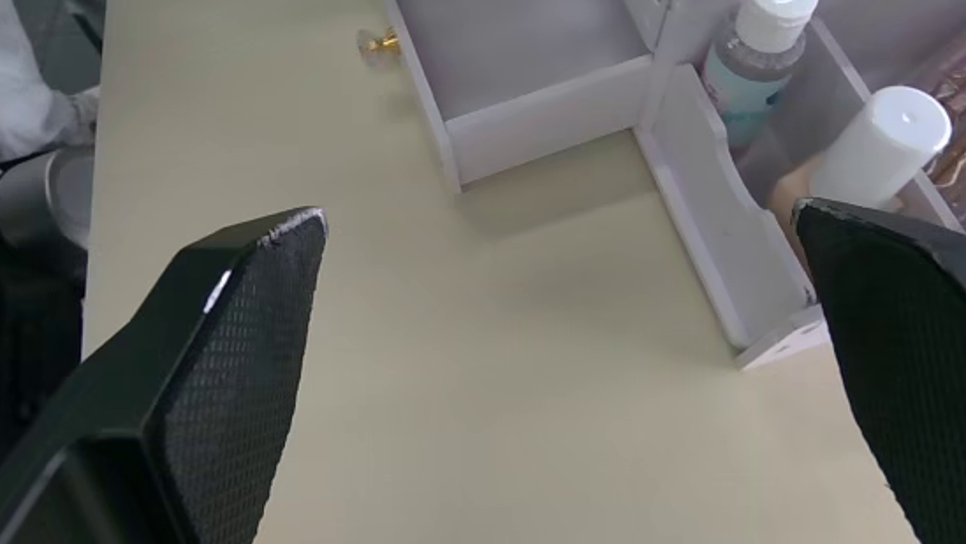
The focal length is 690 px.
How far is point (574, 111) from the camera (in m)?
0.288
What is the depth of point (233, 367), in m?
0.068
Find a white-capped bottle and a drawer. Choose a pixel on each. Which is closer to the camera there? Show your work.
White-capped bottle: pixel (752, 60), depth ≈ 24.2 cm
Drawer: pixel (528, 60), depth ≈ 33.3 cm
Depths: 24.2 < 33.3
Closer to the camera: white-capped bottle
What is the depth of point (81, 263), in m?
0.423
